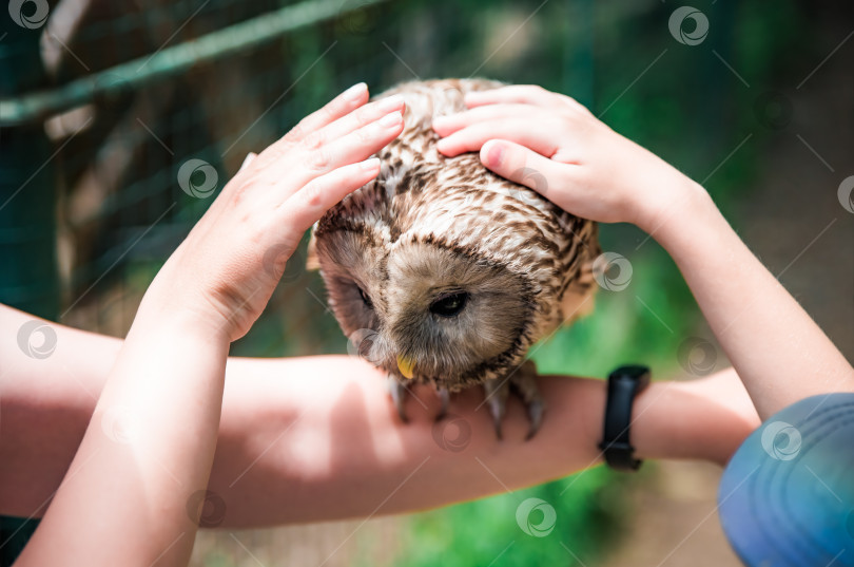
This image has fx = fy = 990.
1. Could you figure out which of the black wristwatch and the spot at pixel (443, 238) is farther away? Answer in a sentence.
That's the black wristwatch.
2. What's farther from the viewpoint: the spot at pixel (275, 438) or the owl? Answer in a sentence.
I'd go with the spot at pixel (275, 438).
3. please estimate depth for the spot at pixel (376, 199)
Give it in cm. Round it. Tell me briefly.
Roughly 51 centimeters.
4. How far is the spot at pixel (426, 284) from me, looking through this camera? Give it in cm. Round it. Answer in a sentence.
I'd say 50 centimeters.
